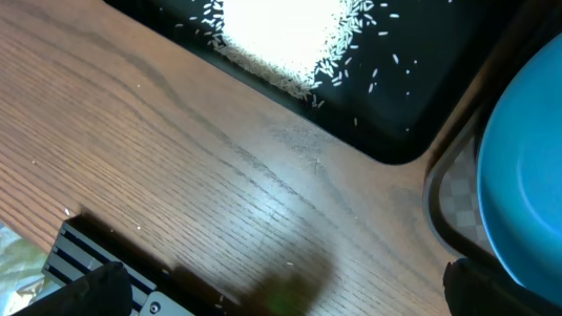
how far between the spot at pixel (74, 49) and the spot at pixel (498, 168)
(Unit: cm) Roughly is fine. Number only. 36
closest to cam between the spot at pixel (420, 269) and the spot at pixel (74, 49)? spot at pixel (420, 269)
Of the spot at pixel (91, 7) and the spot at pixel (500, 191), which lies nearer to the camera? spot at pixel (500, 191)
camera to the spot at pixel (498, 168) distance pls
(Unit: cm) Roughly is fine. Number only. 24
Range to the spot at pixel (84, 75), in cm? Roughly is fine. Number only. 31
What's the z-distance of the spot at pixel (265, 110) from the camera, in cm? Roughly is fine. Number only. 28
